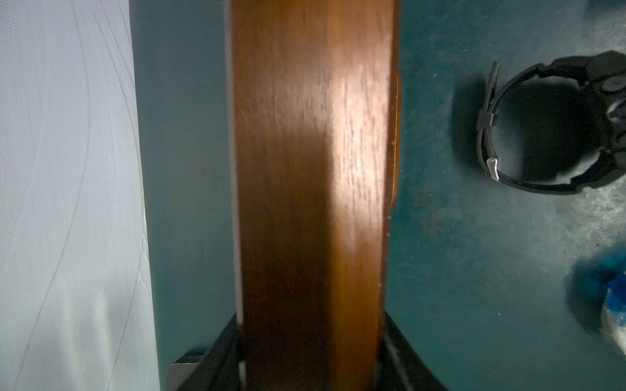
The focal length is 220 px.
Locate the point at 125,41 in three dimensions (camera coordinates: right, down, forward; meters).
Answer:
(-0.303, -0.228, 0.361)

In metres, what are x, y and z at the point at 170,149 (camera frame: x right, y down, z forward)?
(-0.208, -0.056, 0.328)

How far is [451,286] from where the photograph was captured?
179mm

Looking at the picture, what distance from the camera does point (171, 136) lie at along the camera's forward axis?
323 mm

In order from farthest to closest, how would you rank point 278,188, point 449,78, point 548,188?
point 449,78 > point 548,188 > point 278,188

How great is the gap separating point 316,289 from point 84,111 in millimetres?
447

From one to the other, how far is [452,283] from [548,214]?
0.078m

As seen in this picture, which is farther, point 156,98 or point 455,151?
point 156,98

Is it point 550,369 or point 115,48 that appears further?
point 115,48

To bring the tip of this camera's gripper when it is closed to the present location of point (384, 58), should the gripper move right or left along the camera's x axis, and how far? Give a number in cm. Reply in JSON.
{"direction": "right", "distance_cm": 1.9}

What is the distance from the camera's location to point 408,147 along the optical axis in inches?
7.20

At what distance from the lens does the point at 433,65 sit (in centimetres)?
16.8

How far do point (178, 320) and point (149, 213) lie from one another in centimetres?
17.6

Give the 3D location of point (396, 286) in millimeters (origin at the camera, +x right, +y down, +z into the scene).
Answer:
(80, 83, 200)

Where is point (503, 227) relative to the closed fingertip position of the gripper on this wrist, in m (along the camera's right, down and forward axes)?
(0.142, -0.024, 0.065)

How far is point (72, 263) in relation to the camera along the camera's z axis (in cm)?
31.6

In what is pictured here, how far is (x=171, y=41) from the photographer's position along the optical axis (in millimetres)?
299

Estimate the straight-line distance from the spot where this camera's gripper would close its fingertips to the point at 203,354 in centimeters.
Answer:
36.1

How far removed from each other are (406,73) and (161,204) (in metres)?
0.381

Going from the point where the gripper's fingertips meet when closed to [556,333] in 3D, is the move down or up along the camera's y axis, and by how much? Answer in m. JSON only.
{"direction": "down", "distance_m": 0.044}

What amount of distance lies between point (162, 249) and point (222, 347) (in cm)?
37.3

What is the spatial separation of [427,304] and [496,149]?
128mm

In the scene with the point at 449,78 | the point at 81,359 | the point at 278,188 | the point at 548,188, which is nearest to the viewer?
the point at 278,188

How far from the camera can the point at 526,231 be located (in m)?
0.154

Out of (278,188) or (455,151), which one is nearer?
(278,188)

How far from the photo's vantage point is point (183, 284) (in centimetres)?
35.2

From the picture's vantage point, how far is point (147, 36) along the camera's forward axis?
12.62 inches
